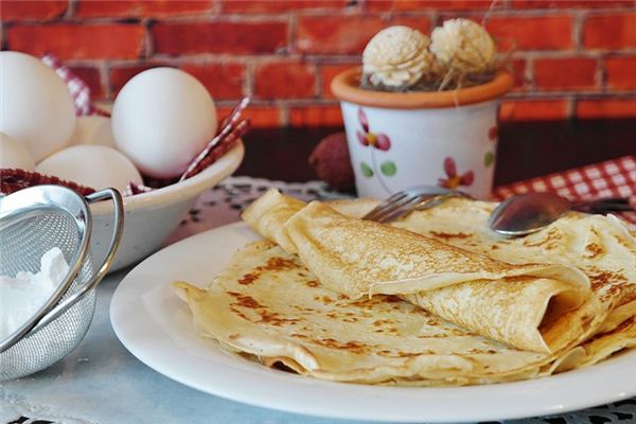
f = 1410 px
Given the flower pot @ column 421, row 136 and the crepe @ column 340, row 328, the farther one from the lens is the flower pot.
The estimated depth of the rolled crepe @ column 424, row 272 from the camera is 57.3 cm.
